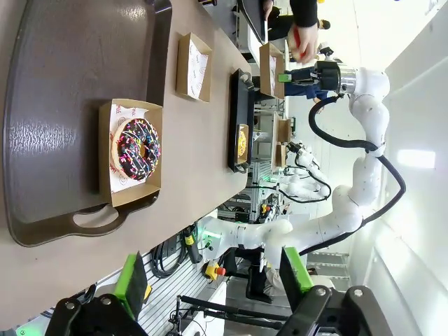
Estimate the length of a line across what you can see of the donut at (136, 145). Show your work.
Real span ≈ 8.9 cm
Edge pixels: (136, 118), (136, 180)
Span in the image = 180 - 118 = 62 px
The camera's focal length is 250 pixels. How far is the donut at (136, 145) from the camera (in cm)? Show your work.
Distance from the camera = focal length · real span / span in the image = 250 · 8.9 / 62 = 35.9 cm
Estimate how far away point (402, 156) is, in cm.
267.6
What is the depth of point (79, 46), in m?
0.259
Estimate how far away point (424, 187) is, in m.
2.030
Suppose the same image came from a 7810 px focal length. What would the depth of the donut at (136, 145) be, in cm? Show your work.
Distance from the camera = focal length · real span / span in the image = 7810 · 8.9 / 62 = 1121.1 cm
